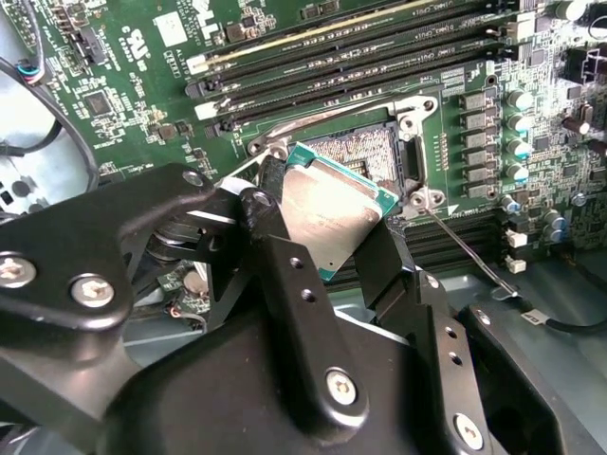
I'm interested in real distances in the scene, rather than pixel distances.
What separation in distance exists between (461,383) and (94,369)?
0.228ft

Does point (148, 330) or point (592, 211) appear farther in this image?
point (148, 330)

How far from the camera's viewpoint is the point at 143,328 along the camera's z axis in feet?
0.958

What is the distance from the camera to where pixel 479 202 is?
0.731ft

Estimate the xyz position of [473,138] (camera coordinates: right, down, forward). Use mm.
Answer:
(90, -46, 196)

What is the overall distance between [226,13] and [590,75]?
17.4cm

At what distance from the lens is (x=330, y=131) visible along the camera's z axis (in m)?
0.201

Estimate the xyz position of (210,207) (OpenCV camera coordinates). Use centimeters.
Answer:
(-2.7, -0.5, 11.1)

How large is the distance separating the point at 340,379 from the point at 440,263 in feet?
0.661

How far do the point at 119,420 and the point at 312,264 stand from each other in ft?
0.173

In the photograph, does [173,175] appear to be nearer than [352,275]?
Yes

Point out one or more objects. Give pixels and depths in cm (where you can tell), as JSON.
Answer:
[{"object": "cpu", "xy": [332, 213], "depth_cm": 14.4}, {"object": "thin metal locking lever", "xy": [465, 248]}]

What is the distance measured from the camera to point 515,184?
0.216 metres

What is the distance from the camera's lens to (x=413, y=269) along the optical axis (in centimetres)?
12.6

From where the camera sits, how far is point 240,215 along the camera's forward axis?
0.377ft

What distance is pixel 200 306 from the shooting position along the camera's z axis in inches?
10.66

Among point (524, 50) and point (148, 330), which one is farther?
point (148, 330)

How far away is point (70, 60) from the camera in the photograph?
18.6 centimetres
